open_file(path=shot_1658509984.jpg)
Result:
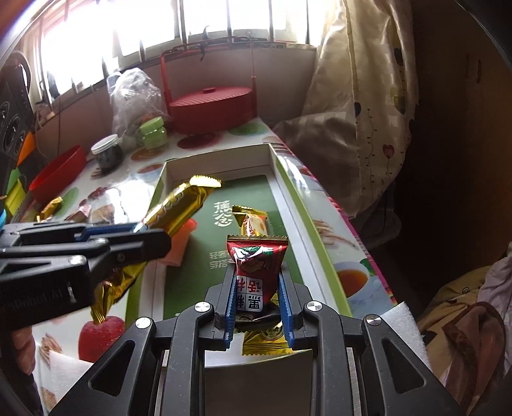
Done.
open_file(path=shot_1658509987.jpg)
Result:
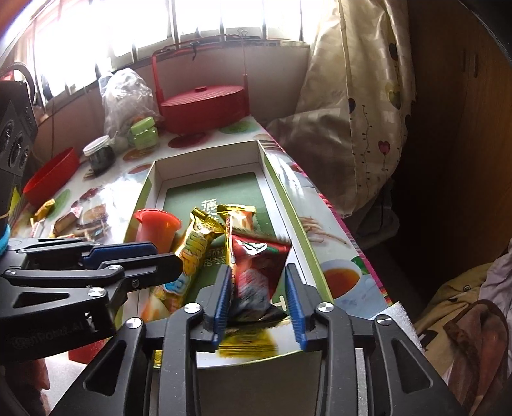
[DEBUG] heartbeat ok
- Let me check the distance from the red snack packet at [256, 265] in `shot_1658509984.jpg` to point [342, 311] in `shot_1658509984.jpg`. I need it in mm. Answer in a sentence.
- They're about 65 millimeters apart.
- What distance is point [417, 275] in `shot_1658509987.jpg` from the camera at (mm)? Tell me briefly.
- Depth: 598 millimeters.
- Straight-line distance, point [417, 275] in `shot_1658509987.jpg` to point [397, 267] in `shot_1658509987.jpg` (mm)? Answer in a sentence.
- I'd say 111 millimeters.
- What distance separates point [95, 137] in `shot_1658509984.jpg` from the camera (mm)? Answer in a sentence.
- It's roughly 478 millimeters from the lens.
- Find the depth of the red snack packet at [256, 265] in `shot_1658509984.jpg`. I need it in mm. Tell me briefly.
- About 109 millimeters from the camera.
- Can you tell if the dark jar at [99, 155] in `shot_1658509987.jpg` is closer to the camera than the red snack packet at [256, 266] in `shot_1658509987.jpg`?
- No
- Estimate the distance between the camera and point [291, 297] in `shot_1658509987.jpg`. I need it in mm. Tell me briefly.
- Looks like 89 millimeters.
